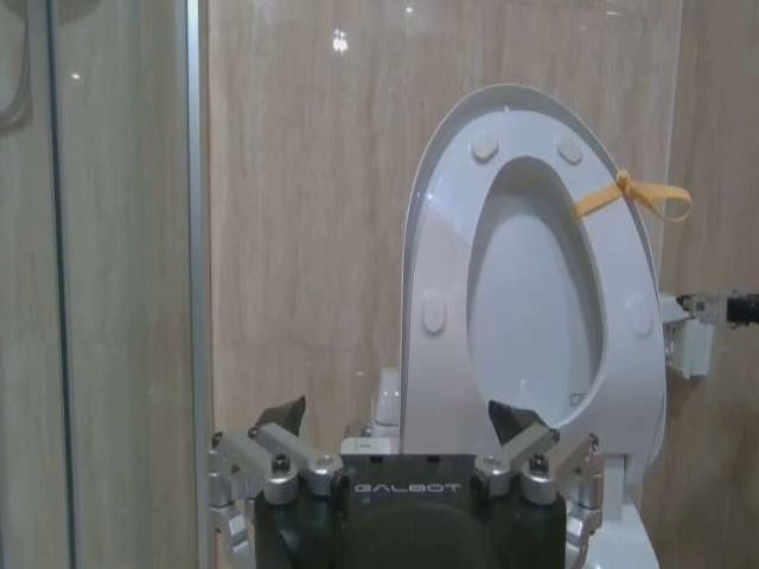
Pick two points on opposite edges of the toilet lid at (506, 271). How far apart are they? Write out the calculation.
Actual span ≈ 34.6 cm
Edges: (403, 269), (655, 275)
Span in pixels = sqrt((655 - 403)^2 + (275 - 269)^2) = 252 px
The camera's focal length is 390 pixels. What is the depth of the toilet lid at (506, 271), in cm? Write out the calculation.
Depth = focal length * actual span / span in pixels = 390 * 34.6 / 252 = 53.5 cm
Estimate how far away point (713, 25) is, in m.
0.78
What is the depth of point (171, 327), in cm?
77.4
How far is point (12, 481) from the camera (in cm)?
44.2
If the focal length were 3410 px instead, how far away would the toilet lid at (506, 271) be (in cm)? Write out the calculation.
Depth = focal length * actual span / span in pixels = 3410 * 34.6 / 252 = 468.2 cm
